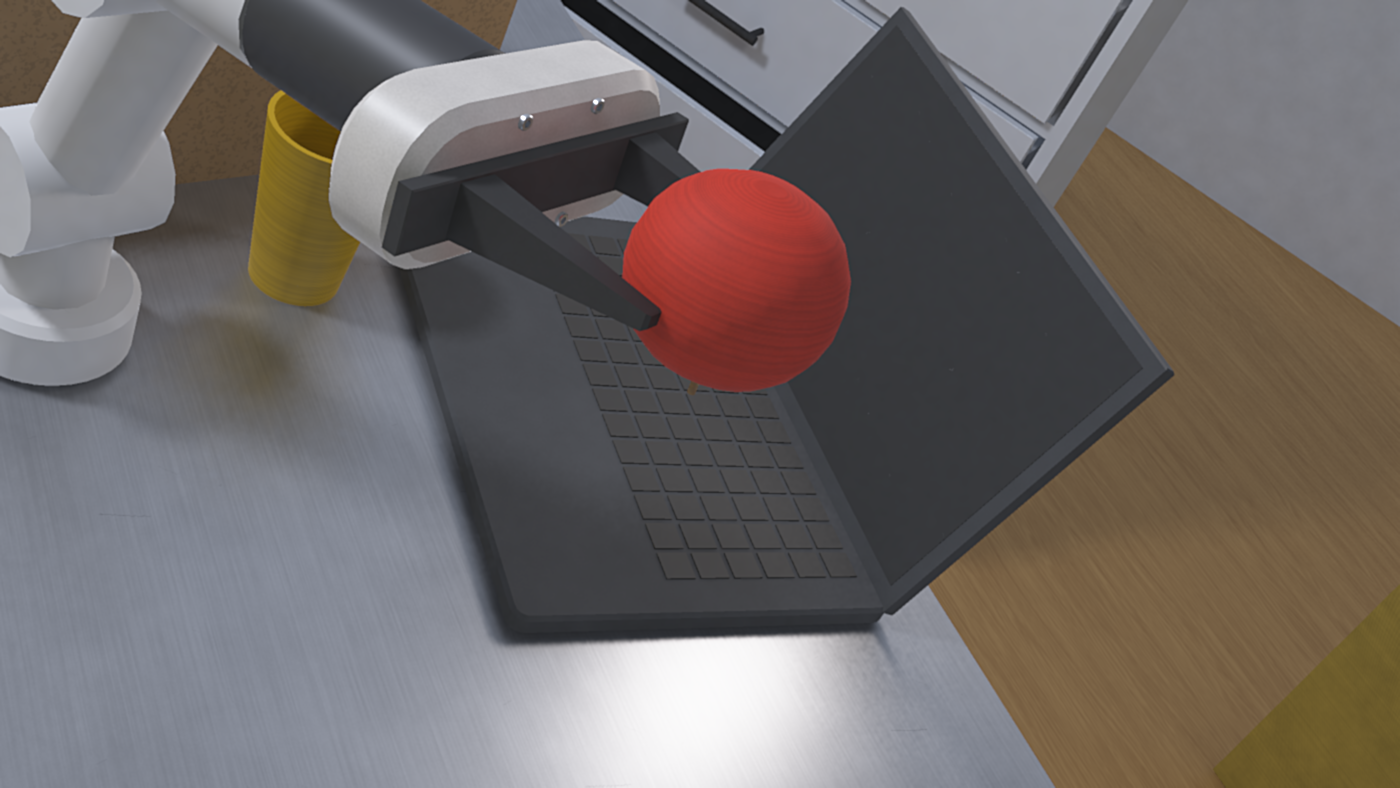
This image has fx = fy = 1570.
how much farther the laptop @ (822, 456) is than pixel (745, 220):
17.5in
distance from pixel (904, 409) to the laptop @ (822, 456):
2.3in
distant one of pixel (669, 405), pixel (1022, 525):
pixel (1022, 525)
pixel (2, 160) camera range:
25.2in
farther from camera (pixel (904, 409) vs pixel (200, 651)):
pixel (904, 409)
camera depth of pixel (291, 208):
30.2in
